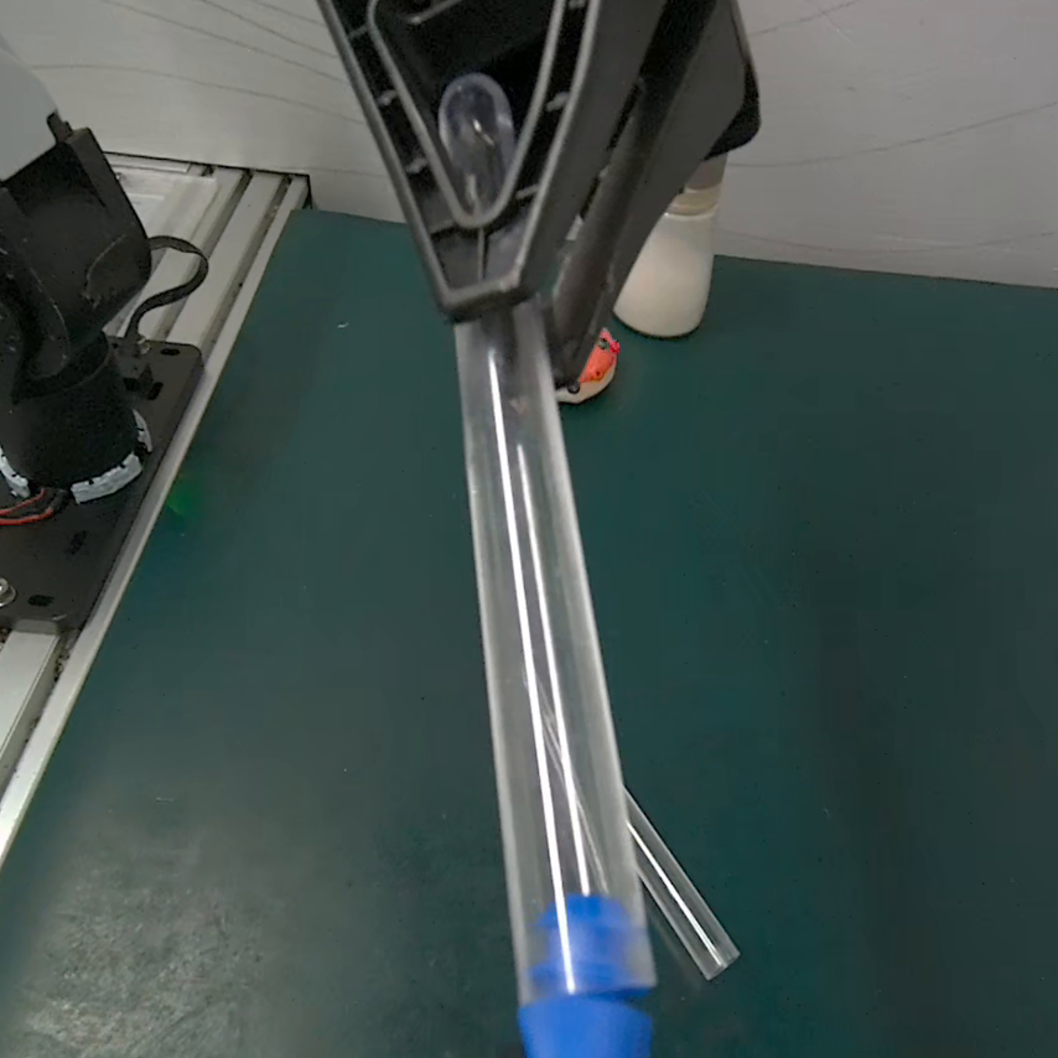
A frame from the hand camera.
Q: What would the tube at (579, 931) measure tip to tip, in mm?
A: 96
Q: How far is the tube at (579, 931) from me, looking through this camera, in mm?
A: 103
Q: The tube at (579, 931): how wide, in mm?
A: 17
